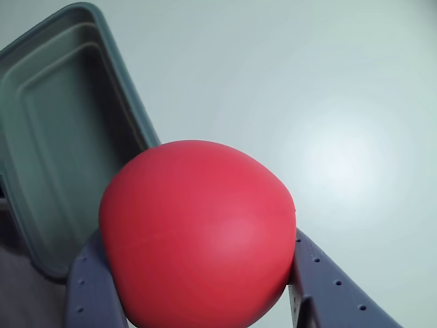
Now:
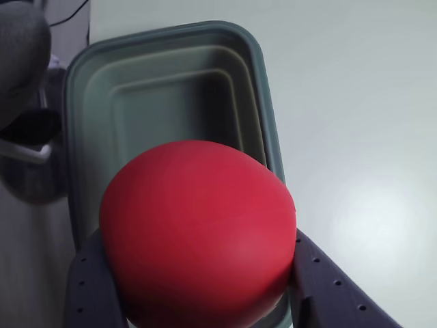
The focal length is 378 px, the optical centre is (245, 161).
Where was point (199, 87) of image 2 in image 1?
[82, 64]
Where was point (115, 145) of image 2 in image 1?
[33, 131]
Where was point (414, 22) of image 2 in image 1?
out of view
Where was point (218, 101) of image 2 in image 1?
[99, 69]
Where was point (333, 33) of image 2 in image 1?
out of view
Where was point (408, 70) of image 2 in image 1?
out of view
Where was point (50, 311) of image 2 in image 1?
out of view
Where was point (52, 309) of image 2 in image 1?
out of view
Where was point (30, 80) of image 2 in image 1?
out of view
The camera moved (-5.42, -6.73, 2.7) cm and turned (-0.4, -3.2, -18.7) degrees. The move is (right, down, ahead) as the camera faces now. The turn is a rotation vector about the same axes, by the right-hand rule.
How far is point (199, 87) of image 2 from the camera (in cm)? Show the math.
Match in image 1: (82, 64)
Lens distortion: too large to triangulate
Depth by eye ≈ 24.6 cm
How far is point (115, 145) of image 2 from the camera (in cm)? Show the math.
Match in image 1: (33, 131)
Lens distortion: too large to triangulate
Depth by eye ≈ 24.2 cm
